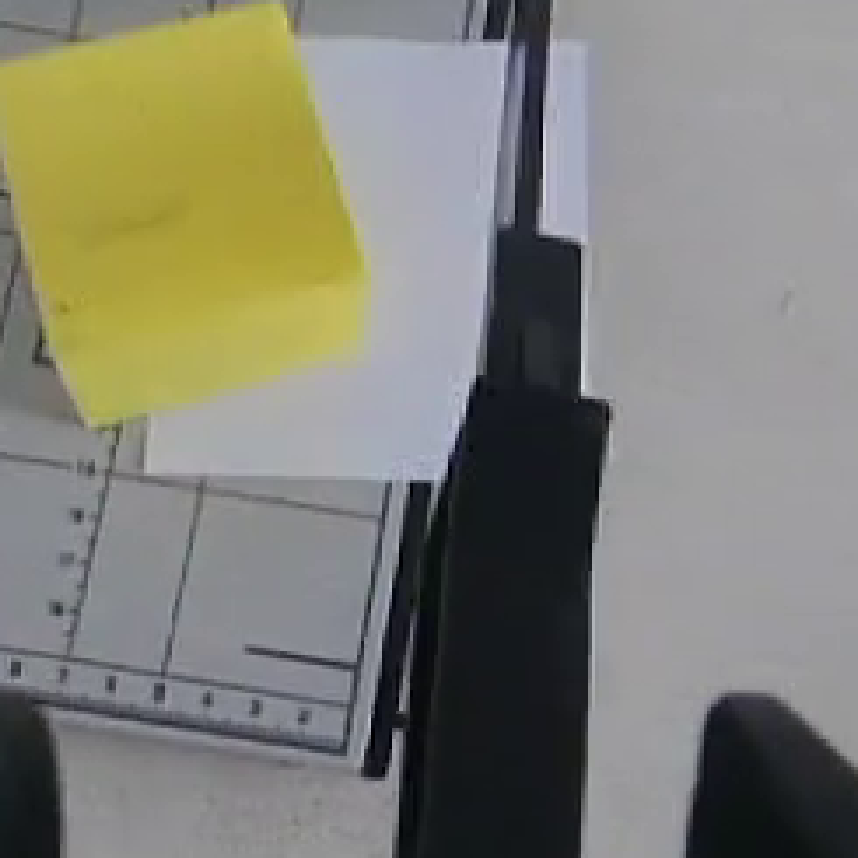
Tell me how wide the bright yellow solid cube at pixel (187, 222) is.
6.0 centimetres
So which is further, the white paper at pixel (411, 106) or the bright yellow solid cube at pixel (187, 222)?
the white paper
